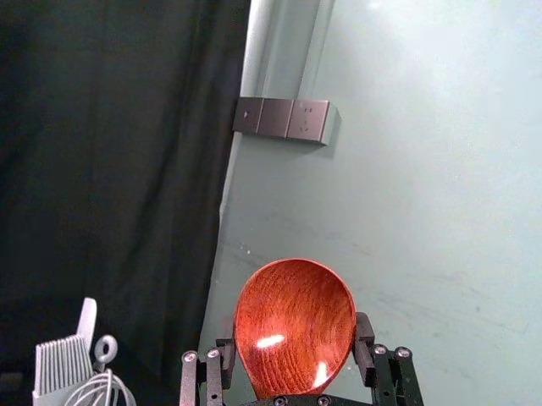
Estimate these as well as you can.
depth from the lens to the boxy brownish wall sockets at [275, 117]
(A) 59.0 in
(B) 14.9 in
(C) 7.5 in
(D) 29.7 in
D
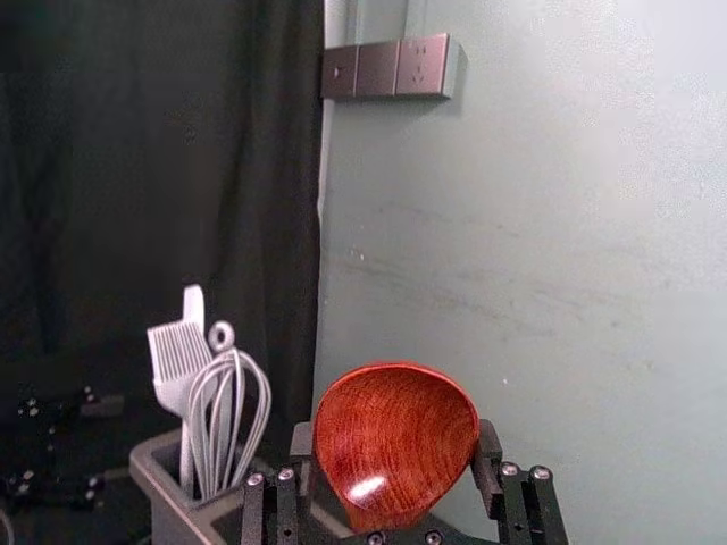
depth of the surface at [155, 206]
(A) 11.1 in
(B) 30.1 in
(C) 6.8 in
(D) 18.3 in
B
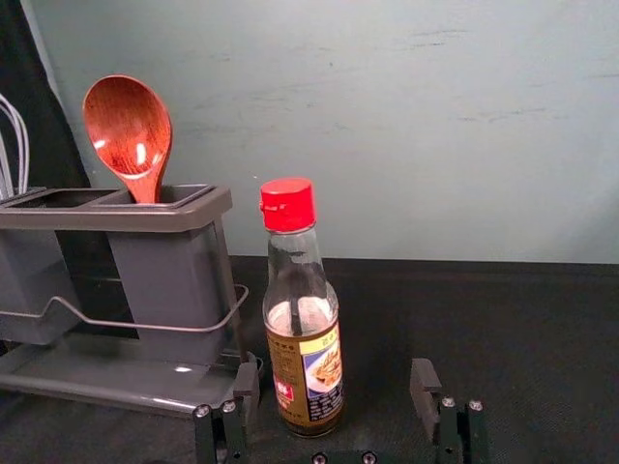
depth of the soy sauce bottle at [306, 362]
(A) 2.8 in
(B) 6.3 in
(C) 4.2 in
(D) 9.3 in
D
